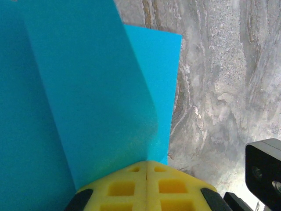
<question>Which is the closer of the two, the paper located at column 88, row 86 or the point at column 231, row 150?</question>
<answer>the paper located at column 88, row 86</answer>
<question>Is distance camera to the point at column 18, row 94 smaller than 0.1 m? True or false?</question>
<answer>true</answer>
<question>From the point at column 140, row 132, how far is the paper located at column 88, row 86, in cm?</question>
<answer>3.6 cm</answer>
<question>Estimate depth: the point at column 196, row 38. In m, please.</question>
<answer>0.103 m</answer>
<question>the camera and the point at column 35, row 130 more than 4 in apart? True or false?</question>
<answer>false</answer>
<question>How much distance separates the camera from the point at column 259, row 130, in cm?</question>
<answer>29.6 cm</answer>
